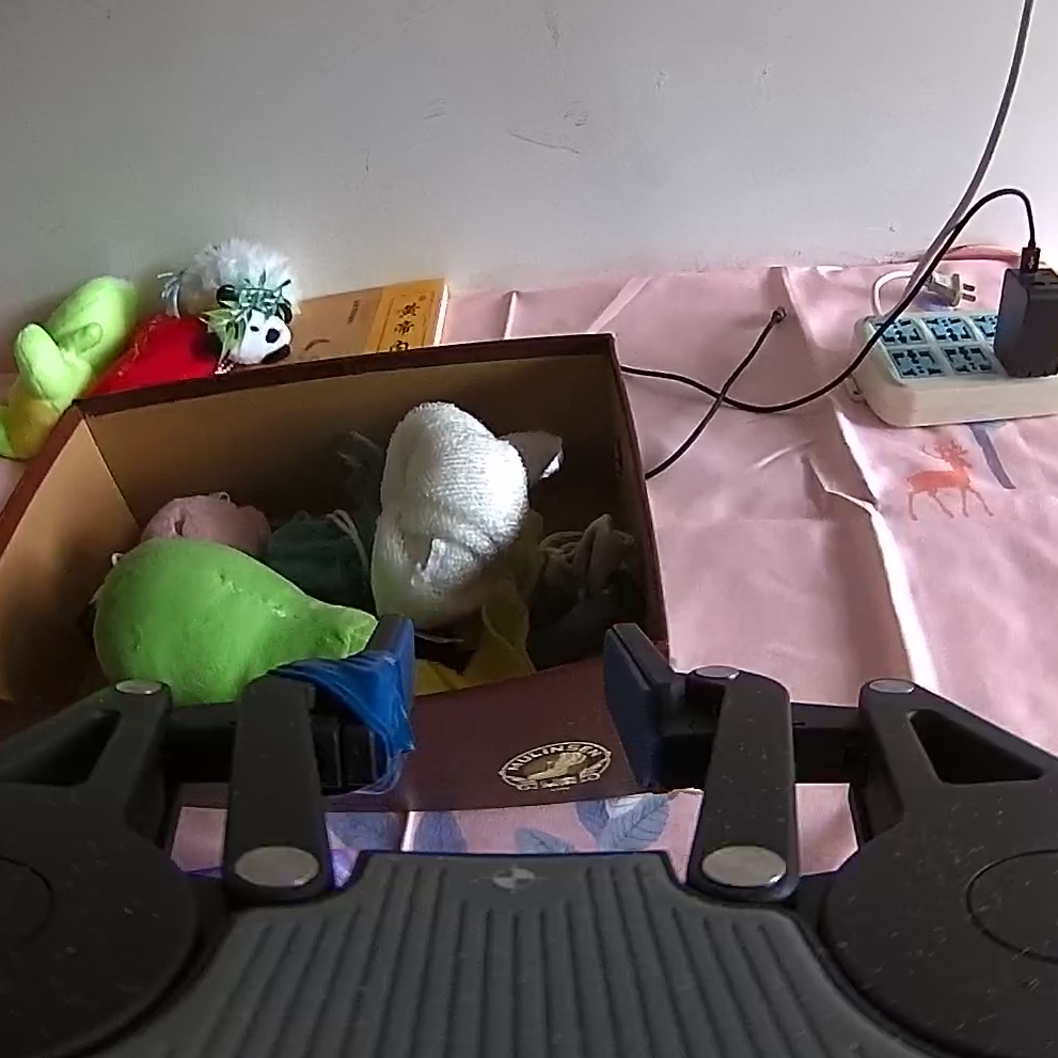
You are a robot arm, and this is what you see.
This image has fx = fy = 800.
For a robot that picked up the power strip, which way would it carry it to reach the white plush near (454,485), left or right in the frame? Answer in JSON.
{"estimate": "left"}
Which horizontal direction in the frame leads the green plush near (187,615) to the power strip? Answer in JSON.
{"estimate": "right"}
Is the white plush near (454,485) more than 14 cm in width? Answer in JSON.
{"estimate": false}
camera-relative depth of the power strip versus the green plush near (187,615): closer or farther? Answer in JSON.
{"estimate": "farther"}
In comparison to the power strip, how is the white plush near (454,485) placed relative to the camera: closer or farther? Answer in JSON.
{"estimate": "closer"}
